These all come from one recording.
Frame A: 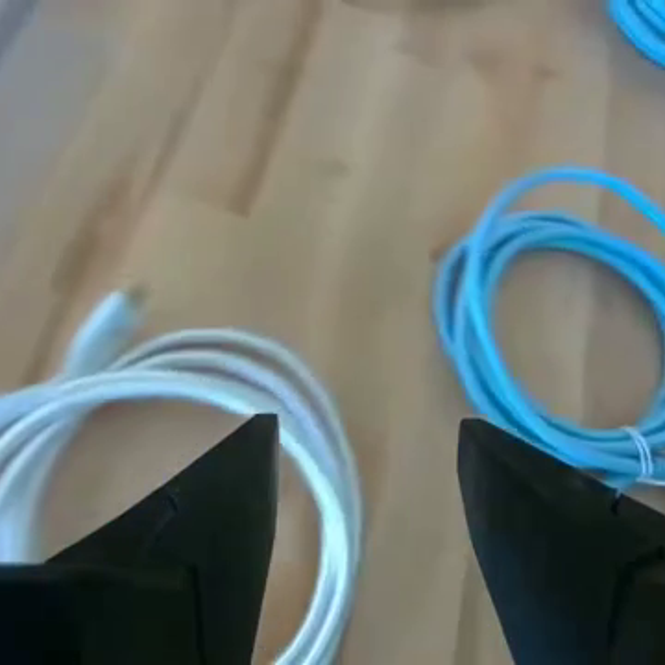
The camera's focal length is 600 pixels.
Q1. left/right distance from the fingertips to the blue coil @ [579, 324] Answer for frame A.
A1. 0.123 metres right, roughly.

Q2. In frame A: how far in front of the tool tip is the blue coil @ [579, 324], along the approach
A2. The blue coil @ [579, 324] is 0.192 metres ahead.

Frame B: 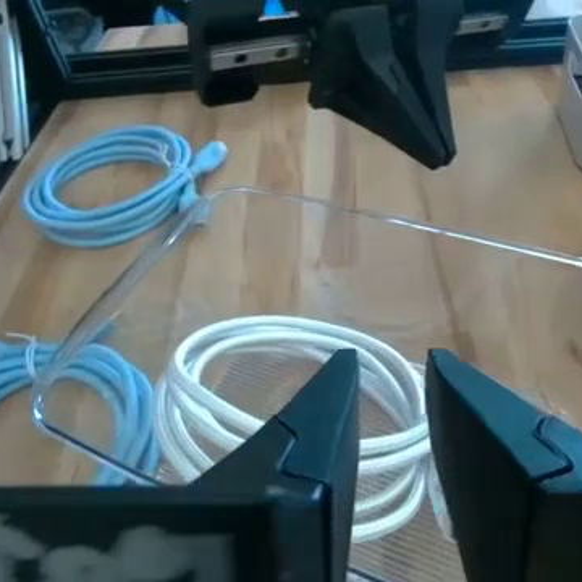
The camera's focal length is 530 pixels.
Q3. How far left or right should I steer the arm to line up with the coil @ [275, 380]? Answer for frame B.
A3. Roughly 0.057 metres left for the coil @ [275, 380].

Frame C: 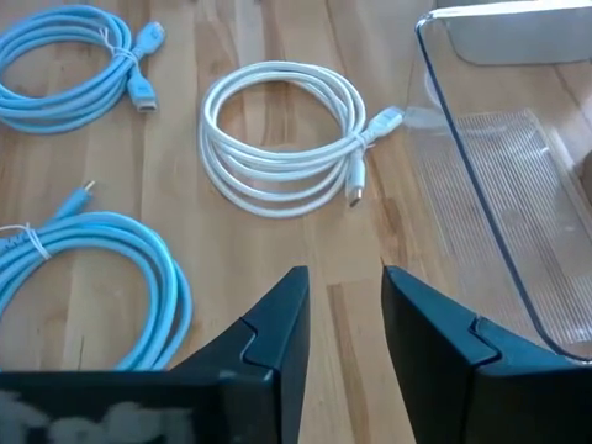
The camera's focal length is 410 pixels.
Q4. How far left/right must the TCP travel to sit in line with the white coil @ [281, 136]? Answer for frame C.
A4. That's 0.040 metres left.

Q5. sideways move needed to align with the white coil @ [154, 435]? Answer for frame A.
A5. 0.072 metres left, more or less.

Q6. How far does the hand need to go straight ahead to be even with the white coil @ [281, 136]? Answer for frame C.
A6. About 0.254 metres, forward only.

